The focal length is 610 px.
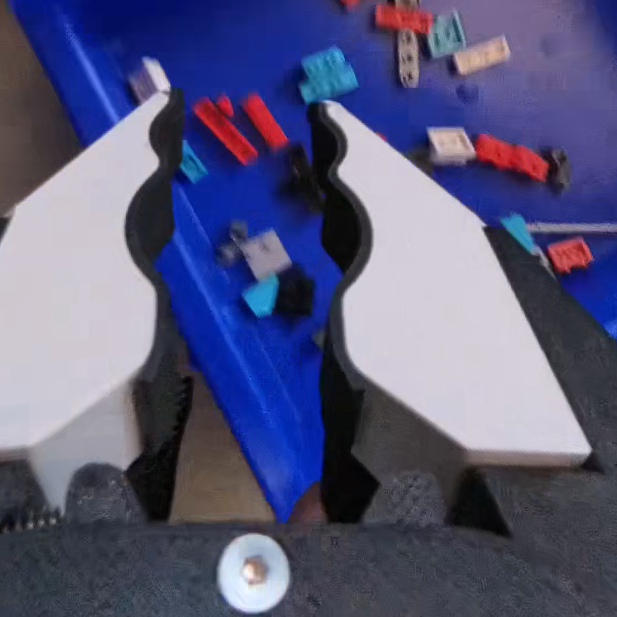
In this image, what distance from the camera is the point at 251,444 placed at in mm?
225

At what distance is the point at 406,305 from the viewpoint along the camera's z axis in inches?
3.34

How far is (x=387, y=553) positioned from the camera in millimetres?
60

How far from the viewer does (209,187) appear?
0.250 m

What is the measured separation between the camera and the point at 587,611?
0.059 m

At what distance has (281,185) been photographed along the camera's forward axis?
0.833ft

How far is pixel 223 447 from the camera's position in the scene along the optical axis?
283 mm
